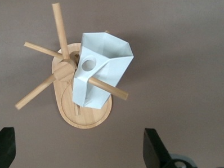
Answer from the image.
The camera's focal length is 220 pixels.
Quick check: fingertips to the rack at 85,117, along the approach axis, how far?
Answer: 38.1 centimetres from the fingertips.
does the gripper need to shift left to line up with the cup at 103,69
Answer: No
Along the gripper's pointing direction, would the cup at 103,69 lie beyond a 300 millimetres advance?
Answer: No
